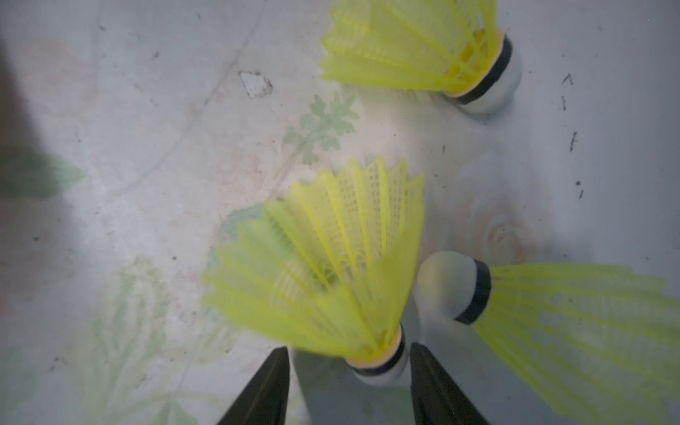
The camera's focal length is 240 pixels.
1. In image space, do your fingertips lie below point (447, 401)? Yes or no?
no
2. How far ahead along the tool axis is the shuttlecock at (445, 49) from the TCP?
44 millimeters
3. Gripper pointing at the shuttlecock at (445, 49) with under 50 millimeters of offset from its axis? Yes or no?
no
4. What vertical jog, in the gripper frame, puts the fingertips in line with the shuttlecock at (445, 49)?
up: 101 millimeters
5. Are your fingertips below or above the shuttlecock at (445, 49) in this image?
below
